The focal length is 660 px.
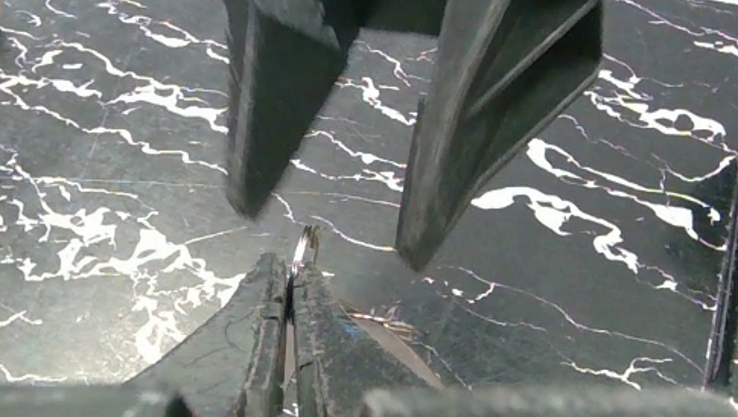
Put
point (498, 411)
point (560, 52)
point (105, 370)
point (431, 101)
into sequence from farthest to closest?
point (105, 370), point (560, 52), point (431, 101), point (498, 411)

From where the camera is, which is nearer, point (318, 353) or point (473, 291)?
point (318, 353)

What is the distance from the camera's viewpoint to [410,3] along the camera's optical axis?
0.651 ft

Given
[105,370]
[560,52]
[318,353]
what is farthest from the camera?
[105,370]

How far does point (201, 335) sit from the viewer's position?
0.312 ft

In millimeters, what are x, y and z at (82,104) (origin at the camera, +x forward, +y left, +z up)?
(372, 169, 62)

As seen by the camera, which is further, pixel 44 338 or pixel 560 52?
pixel 44 338

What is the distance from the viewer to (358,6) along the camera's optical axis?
0.671ft

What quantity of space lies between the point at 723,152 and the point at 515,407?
393 millimetres

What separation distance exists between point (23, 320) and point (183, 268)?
2.86 inches

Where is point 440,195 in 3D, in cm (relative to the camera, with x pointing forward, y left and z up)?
(15.1, -1.6, 0.3)

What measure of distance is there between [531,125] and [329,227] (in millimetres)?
163

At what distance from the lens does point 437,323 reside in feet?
0.953

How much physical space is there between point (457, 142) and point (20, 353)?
215mm

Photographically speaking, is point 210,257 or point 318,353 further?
point 210,257

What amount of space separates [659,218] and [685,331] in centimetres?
6.5

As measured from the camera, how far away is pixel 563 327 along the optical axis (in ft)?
0.964

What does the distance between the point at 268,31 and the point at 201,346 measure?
0.325 feet

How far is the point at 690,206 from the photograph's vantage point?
348mm

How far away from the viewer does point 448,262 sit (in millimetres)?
314

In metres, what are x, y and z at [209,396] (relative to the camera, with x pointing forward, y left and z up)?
(0.071, 0.018, -0.021)

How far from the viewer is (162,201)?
12.81 inches

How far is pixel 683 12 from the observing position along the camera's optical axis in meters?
0.475
